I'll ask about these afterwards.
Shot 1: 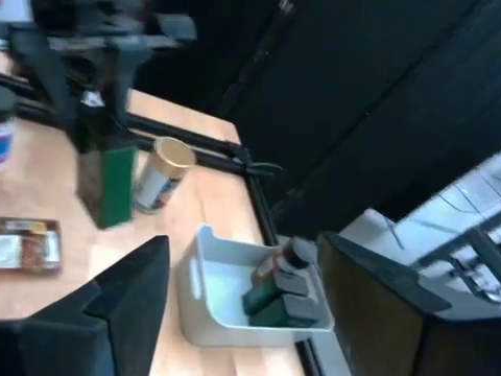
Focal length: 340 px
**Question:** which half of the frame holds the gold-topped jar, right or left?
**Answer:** left

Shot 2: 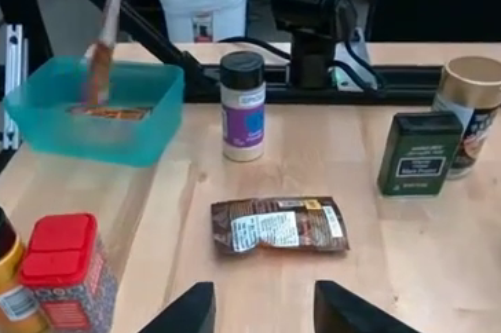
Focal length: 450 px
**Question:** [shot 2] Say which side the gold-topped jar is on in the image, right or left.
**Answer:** right

